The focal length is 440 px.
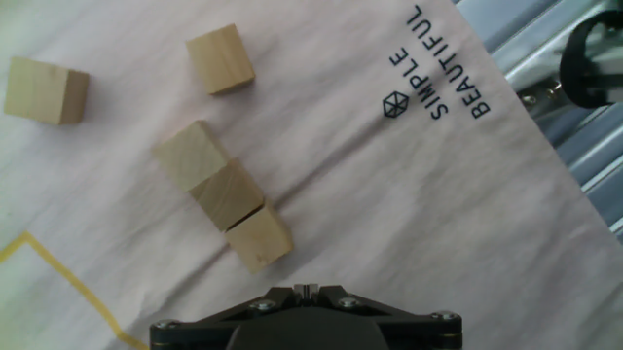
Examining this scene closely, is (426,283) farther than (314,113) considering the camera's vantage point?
Yes

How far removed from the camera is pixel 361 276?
0.30m

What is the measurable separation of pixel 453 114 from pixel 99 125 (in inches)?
8.66

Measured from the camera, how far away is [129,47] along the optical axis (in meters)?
0.26

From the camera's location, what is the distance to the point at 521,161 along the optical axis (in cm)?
29.4

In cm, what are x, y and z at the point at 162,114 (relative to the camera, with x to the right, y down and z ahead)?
(-9.3, -3.5, 26.8)

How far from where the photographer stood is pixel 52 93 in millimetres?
233

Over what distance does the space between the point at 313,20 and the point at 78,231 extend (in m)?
0.19

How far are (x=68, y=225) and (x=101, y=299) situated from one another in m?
0.05

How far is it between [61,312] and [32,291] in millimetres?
22

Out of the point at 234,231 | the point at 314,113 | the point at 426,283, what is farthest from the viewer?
the point at 426,283

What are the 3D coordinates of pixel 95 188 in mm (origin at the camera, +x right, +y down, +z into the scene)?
(-134, 10, 270)

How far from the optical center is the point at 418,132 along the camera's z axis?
0.29m

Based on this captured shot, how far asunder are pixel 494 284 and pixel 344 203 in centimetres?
12.2

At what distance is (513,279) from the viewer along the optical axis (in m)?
0.31

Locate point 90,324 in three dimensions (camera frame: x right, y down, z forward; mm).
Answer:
(-143, 98, 281)

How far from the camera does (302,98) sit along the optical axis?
0.902 ft

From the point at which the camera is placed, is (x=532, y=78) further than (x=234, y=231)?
Yes

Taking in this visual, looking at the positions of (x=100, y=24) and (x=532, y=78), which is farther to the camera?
(x=532, y=78)

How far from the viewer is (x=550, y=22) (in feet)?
0.94

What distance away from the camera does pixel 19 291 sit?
0.900ft

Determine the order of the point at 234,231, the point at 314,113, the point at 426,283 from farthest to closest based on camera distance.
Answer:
the point at 426,283, the point at 314,113, the point at 234,231

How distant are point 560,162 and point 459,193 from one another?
0.229 ft
